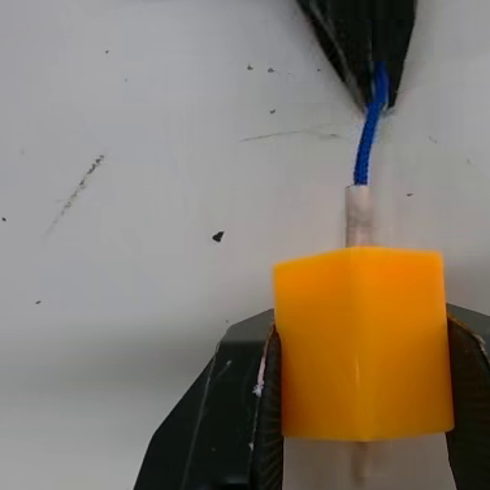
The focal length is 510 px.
1. Quick one: is the yellow-orange block under 1.1 centimeters wide?
No.
2. How far off is the yellow-orange block from whoever took this picture (centimetres)? Roughly is fine.
About 8 centimeters.
